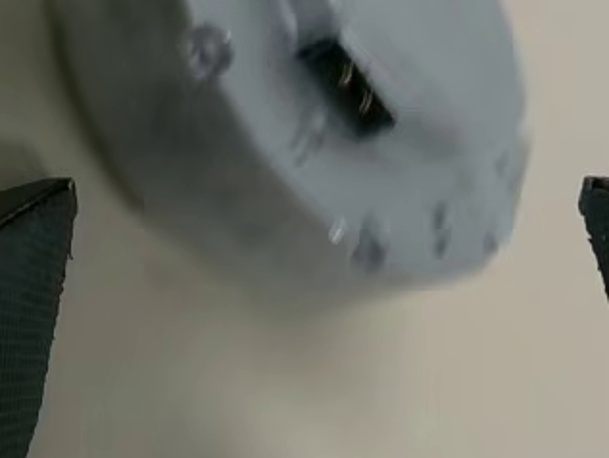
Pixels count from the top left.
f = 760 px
Prompt: What's the depth of the point at 339,120 in this frame?
Response: 10.4 centimeters

Prompt: What's the range from the camera to the point at 488,208?
Response: 13.2 centimeters

Prompt: If I'm looking through this camera, how far away is the point at 75,106?
Response: 10.8 centimeters

Prompt: What's the distance to the point at 337,64 from the camera position?
Response: 10.0 centimeters

Prompt: what's the real distance the point at 308,139 to the point at 337,64
Response: 1.1 centimeters

